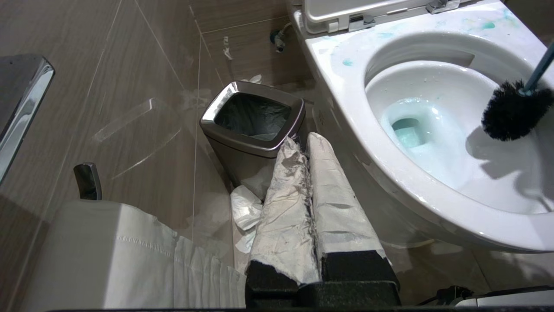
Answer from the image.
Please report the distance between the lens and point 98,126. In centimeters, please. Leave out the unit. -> 31
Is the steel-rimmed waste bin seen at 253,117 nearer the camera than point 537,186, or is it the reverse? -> point 537,186
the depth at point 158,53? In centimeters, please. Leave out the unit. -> 53
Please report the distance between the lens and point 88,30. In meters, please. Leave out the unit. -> 0.33
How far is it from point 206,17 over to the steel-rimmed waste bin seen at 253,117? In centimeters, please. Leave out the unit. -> 41
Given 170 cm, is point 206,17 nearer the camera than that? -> Yes
